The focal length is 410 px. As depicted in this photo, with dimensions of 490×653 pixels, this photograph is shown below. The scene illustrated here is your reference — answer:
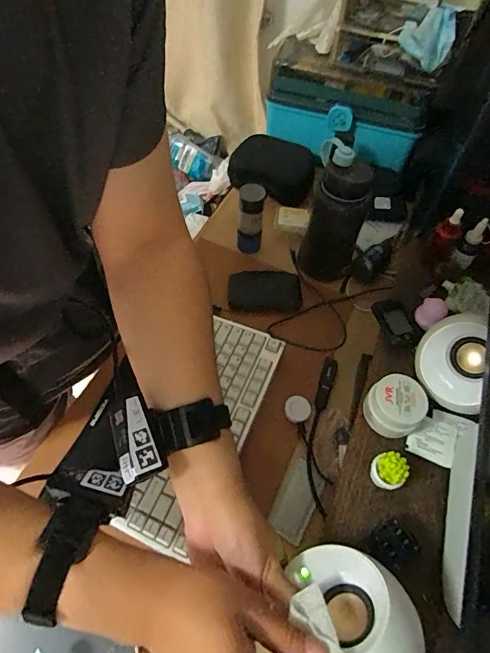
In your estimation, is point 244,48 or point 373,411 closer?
point 373,411

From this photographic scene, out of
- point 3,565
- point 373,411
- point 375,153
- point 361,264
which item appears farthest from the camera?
point 375,153

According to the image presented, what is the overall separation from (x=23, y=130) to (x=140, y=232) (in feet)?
0.454

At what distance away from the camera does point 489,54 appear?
0.624 metres

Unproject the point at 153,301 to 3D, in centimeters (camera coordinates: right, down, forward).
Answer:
(-8.5, -2.6, 38.2)

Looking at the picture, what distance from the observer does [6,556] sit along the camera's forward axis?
0.303 metres

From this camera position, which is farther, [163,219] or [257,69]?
[257,69]

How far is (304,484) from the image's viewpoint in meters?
0.568

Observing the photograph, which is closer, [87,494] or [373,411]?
[87,494]

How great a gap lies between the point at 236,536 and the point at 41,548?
14.6 centimetres

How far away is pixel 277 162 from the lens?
0.815 metres

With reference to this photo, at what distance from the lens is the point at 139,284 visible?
0.380 m

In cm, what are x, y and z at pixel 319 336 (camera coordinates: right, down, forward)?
(11.9, 1.1, 66.8)

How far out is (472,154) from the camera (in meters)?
0.713

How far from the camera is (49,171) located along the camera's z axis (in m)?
0.274

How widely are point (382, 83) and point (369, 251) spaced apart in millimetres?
330

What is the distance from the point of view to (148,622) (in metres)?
0.315

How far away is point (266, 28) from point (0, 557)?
3.455ft

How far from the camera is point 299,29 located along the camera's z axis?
2.559 ft

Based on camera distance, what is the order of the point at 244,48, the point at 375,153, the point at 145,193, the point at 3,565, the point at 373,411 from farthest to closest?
the point at 244,48 → the point at 375,153 → the point at 373,411 → the point at 145,193 → the point at 3,565

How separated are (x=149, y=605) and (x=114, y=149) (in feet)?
1.085

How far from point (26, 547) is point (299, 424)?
0.379 meters

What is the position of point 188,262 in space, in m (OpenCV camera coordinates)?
(-0.054, -0.065, 0.393)
